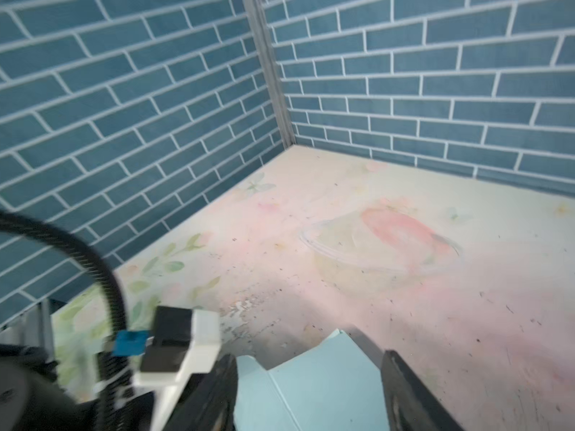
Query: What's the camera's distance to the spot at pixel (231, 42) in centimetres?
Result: 67.1
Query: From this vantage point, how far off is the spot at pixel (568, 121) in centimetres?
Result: 35.0
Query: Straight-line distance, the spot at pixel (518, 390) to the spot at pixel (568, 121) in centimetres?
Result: 38.8
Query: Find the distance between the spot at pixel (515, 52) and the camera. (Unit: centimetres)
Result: 35.8
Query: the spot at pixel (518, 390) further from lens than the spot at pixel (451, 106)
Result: No.
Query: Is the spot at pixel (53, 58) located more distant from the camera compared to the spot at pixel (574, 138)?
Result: Yes.
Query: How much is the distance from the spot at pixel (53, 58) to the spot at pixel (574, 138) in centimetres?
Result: 88.2
